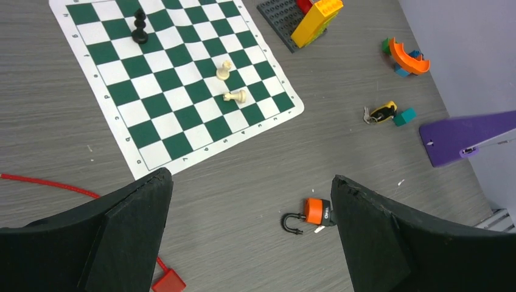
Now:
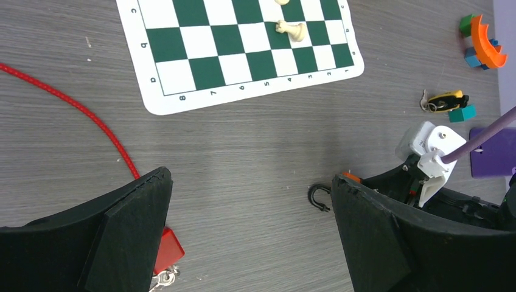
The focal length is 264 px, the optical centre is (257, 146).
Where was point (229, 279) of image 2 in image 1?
out of view
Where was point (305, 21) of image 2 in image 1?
[246, 86]
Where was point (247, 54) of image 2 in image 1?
[205, 123]
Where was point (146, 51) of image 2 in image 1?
[130, 143]
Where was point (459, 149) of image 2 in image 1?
moved
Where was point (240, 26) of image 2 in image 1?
[195, 105]
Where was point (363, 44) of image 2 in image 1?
[299, 88]
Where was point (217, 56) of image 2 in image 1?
[183, 131]
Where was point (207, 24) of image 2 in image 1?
[171, 111]
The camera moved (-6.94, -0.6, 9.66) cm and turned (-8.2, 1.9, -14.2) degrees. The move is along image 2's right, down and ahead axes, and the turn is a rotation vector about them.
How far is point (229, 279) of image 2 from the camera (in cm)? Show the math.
Same point in image 1: out of view, so can't triangulate
Estimated depth ≈ 30.7 cm
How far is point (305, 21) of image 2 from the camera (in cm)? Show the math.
Same point in image 1: (246, 86)
Lens distortion: small
Corrected for the turn = (246, 86) rotated by (8.2, -1.9, 14.2) degrees = (257, 43)
Disparity in x = 257 - 305 = -48 px
Pixels from centre = 257 - 257 = 0 px
Depth = (focal length × move right - pixels from centre × move ahead) / disparity = (264 × (-6.94) - 0 × 9.66) / (-48) = (-1832.16 - 0) / (-48) = -1832.16 / (-48) = 38.2 cm
